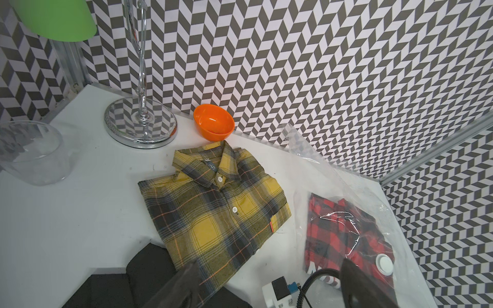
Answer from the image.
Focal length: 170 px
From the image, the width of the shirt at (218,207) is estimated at 0.276 m.
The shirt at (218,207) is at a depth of 0.366 m.
